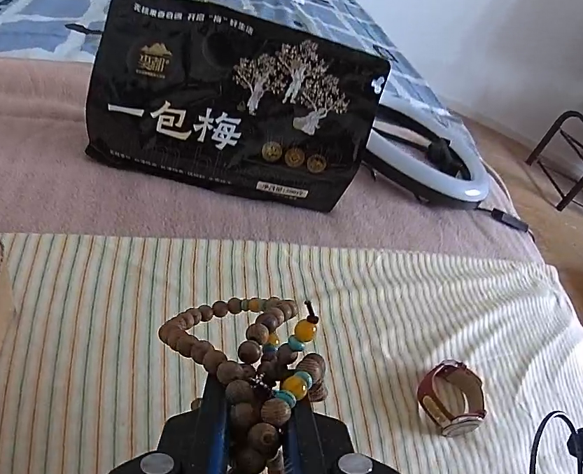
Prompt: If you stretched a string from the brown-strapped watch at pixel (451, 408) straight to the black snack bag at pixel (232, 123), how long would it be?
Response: 289 millimetres.

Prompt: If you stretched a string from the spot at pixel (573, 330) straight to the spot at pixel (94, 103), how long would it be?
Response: 570 millimetres.

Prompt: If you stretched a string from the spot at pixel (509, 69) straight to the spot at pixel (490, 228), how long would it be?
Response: 1616 millimetres.

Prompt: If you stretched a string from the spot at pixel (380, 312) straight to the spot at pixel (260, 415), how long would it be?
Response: 258 millimetres.

